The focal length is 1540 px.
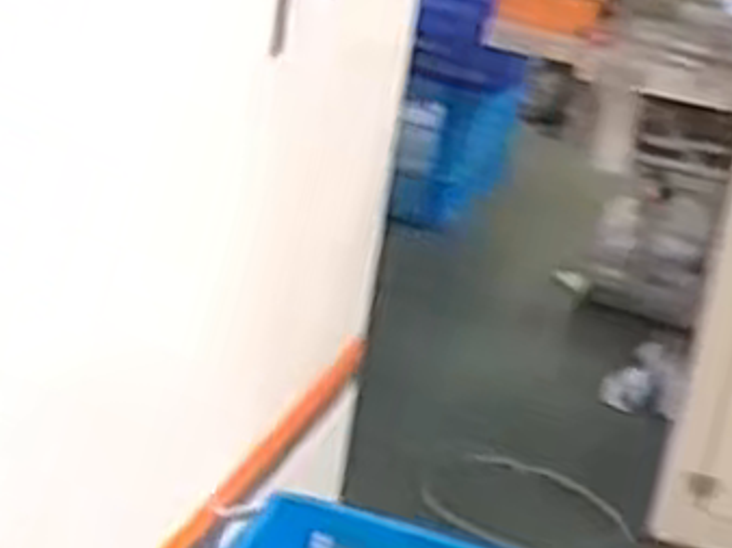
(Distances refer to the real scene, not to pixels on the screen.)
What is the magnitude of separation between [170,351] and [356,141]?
50.2 centimetres

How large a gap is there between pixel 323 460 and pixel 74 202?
39.29 inches

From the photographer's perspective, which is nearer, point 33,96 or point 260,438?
point 33,96

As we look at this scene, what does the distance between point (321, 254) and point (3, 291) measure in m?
0.778

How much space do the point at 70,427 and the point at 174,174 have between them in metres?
0.281

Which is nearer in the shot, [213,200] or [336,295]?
[213,200]

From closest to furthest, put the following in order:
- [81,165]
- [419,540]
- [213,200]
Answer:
[81,165] → [213,200] → [419,540]

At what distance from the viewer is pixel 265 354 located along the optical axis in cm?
193.6

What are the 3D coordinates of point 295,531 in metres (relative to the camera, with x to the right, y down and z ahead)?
(-0.098, 0.360, 2.144)

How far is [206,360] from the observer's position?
5.828 feet

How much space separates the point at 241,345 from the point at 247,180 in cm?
22.0

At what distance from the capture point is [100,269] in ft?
4.901

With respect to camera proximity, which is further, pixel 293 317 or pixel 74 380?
pixel 293 317

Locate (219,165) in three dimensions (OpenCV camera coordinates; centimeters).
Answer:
(-15.8, -11.7, 167.2)

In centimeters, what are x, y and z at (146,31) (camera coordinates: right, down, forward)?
(-20.3, -22.4, 142.8)

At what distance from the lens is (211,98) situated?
1612 millimetres

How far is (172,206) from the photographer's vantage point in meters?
1.599

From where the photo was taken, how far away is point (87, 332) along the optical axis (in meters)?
1.497

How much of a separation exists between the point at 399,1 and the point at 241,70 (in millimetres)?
484

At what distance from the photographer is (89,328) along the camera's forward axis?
1.496 meters

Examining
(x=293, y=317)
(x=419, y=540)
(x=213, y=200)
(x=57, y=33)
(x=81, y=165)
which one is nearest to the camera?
(x=57, y=33)

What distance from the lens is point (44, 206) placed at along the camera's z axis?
1.336m

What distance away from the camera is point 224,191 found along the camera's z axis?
1.695 m
